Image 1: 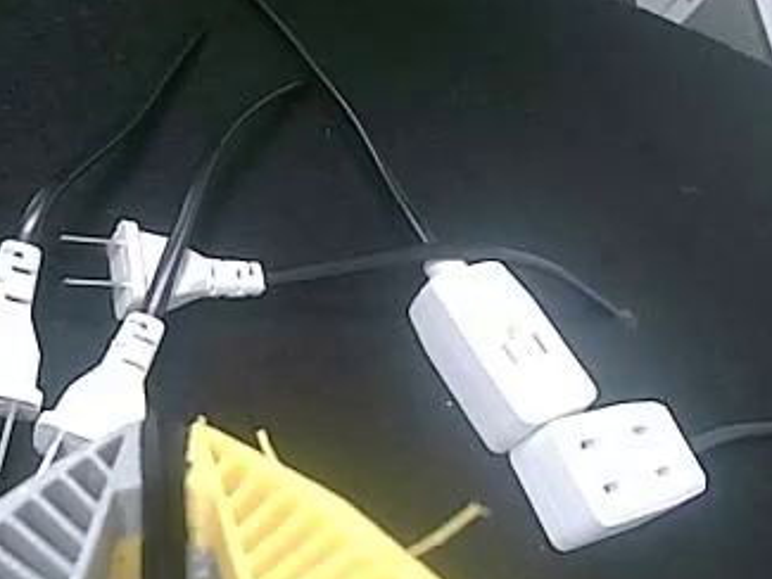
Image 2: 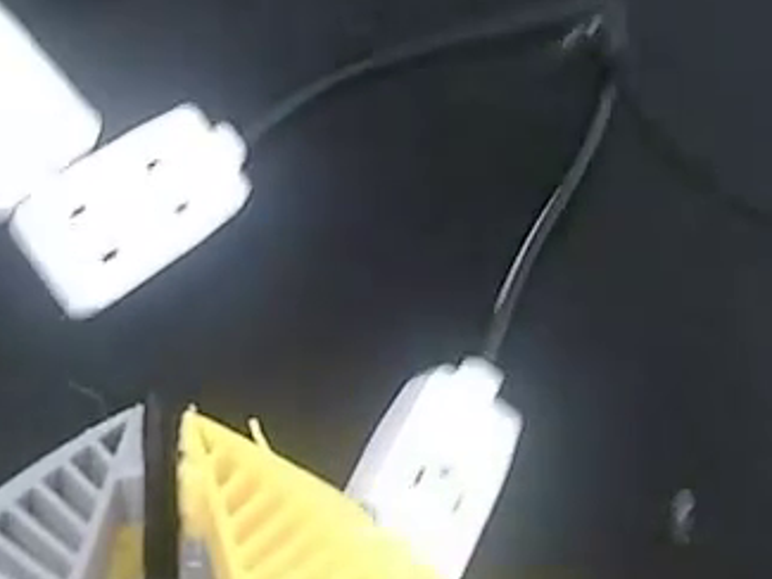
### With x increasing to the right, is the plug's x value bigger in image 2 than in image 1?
no

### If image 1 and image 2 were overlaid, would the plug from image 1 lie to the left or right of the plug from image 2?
right

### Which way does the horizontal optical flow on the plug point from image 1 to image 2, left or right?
left

